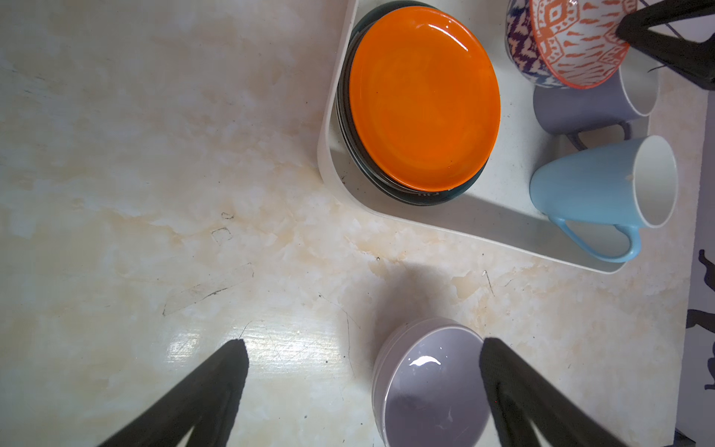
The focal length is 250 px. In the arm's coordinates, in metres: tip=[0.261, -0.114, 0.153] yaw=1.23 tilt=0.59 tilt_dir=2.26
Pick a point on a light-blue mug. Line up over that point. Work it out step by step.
Light-blue mug: at (614, 183)
Going straight down, the gripper lands at: (304, 280)
Error right in the image ≈ 0.276 m
Error up in the image ≈ 0.083 m
Image right, in the arm's axes = (cos(yaw), sin(yaw)) = (cos(1.23), sin(1.23)) = (0.334, 0.942)
Image up, in the arm's axes = (-sin(yaw), cos(yaw)) = (-0.942, 0.334)
Move = error right × image right + error up × image up = 0.276 × (0.334, 0.942) + 0.083 × (-0.942, 0.334) = (0.014, 0.288) m
Goal = tip + move = (0.261, -0.114) + (0.014, 0.288) = (0.275, 0.174) m
Length of the move = √(0.014² + 0.288²) = 0.288 m
Lined up before the move (within 0.02 m)? 0.288 ≥ 0.02, so no
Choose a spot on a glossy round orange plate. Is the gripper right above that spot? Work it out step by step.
Glossy round orange plate: at (425, 107)
Going straight down, the gripper lands at: (304, 280)
Error right in the image ≈ 0.106 m
Error up in the image ≈ 0.150 m
Image right, in the arm's axes = (cos(yaw), sin(yaw)) = (cos(1.23), sin(1.23)) = (0.334, 0.942)
Image up, in the arm's axes = (-sin(yaw), cos(yaw)) = (-0.942, 0.334)
Move = error right × image right + error up × image up = 0.106 × (0.334, 0.942) + 0.150 × (-0.942, 0.334) = (-0.106, 0.150) m
Goal = tip + move = (0.261, -0.114) + (-0.106, 0.150) = (0.155, 0.036) m
Length of the move = √((-0.106)² + 0.150²) = 0.184 m
Lined up (within 0.02 m)? 0.184 ≥ 0.02, so no
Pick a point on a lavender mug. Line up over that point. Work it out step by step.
Lavender mug: at (569, 110)
Going straight down, the gripper lands at: (304, 280)
Error right in the image ≈ 0.303 m
Error up in the image ≈ 0.173 m
Image right, in the arm's axes = (cos(yaw), sin(yaw)) = (cos(1.23), sin(1.23)) = (0.334, 0.942)
Image up, in the arm's axes = (-sin(yaw), cos(yaw)) = (-0.942, 0.334)
Move = error right × image right + error up × image up = 0.303 × (0.334, 0.942) + 0.173 × (-0.942, 0.334) = (-0.062, 0.343) m
Goal = tip + move = (0.261, -0.114) + (-0.062, 0.343) = (0.199, 0.229) m
Length of the move = √((-0.062)² + 0.343²) = 0.349 m
Lined up before the move (within 0.02 m)? 0.349 ≥ 0.02, so no
